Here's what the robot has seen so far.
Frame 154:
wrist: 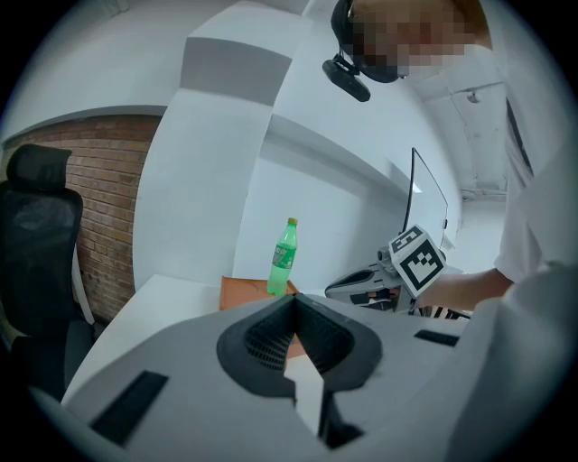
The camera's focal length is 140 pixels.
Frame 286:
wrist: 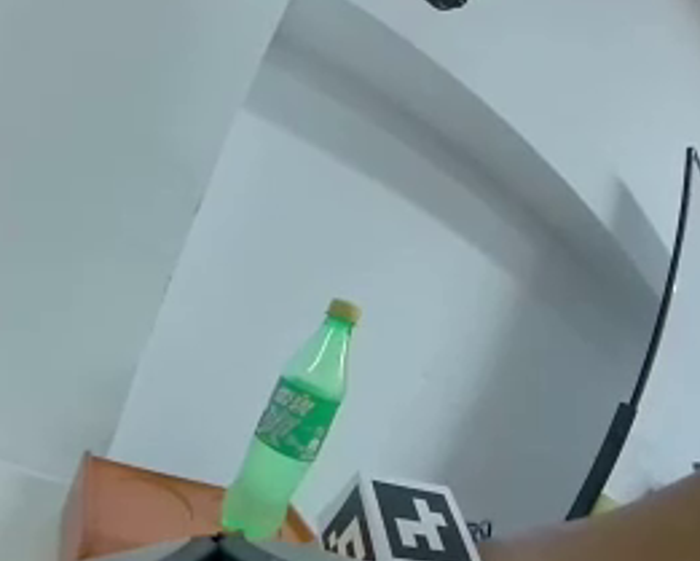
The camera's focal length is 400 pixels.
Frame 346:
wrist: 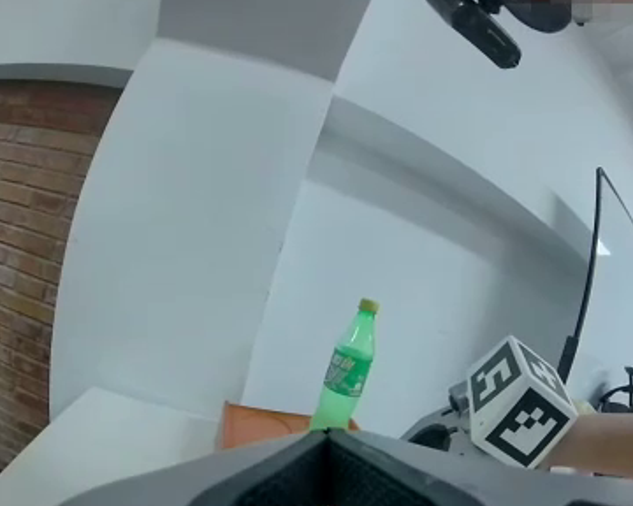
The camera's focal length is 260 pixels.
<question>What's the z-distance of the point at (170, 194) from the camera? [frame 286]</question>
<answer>The range from the camera to the point at (170, 194) is 40.2 cm.</answer>
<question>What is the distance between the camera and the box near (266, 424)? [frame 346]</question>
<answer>The z-distance from the camera to the box near (266, 424) is 35.4 cm.</answer>
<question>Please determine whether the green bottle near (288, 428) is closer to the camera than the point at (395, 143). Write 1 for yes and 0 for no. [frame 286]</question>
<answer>1</answer>
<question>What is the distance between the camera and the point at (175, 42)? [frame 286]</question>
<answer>The scene depth at the point at (175, 42) is 39.9 cm.</answer>
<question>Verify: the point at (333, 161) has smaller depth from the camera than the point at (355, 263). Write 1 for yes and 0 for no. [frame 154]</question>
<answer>1</answer>
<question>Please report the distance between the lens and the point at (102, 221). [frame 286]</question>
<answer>Measured from the camera, the point at (102, 221) is 36.7 cm away.</answer>
